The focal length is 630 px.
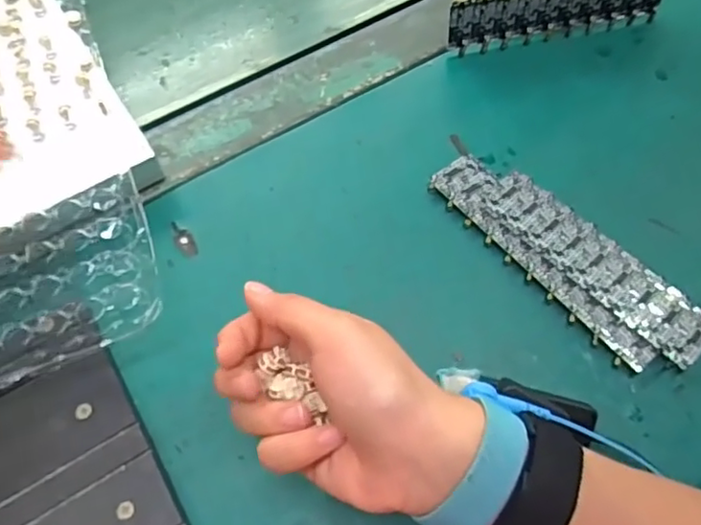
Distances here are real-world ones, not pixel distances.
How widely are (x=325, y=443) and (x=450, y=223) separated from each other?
0.163 metres

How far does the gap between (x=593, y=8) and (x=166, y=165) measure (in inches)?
12.03

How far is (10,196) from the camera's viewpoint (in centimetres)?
34.6

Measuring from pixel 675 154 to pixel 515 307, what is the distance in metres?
0.146

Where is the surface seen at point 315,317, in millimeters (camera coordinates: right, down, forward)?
(-14, 22, 259)

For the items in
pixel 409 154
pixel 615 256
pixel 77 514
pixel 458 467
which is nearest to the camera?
pixel 458 467

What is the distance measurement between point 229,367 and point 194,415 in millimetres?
76

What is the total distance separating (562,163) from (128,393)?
11.24 inches

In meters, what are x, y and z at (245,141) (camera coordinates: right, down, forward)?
(-0.067, -0.078, 0.397)

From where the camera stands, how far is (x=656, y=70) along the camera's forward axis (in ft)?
1.359

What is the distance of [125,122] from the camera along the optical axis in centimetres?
37.4

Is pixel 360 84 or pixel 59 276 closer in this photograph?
pixel 59 276

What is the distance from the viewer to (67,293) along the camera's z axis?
31.8cm

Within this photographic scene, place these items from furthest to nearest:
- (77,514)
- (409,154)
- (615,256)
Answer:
(409,154) → (615,256) → (77,514)

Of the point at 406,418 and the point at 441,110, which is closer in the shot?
the point at 406,418

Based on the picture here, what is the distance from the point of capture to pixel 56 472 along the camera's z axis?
30.3cm

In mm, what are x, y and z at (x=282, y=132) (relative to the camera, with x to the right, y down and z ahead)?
(-43, -84, 399)

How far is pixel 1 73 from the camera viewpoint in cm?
38.7

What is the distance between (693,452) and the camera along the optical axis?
322mm

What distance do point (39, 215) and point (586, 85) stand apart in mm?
350

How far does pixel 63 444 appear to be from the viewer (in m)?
0.309

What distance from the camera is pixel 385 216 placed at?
1.234 ft

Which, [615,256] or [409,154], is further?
[409,154]
